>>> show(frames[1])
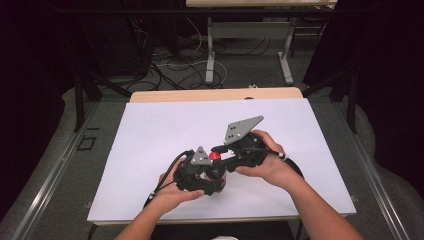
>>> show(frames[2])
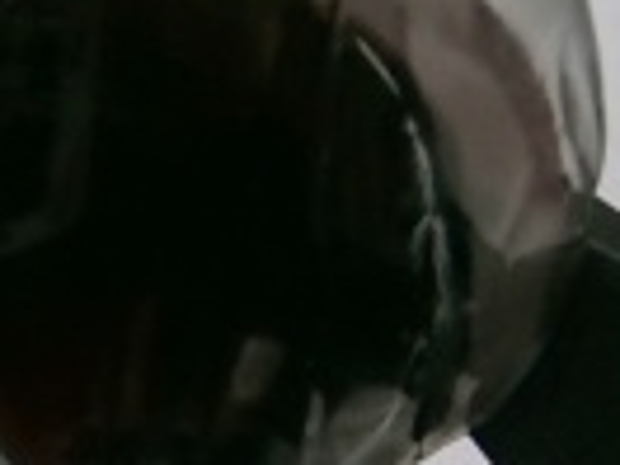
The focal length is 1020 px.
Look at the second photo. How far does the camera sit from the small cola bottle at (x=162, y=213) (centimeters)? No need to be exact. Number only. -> 7
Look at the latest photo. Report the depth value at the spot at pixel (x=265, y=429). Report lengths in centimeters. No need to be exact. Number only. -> 8
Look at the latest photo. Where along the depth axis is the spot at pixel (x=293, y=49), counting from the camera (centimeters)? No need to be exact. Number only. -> 7
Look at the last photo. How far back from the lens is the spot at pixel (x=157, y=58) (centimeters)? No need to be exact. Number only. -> 7
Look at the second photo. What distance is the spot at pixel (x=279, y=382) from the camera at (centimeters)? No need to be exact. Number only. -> 7
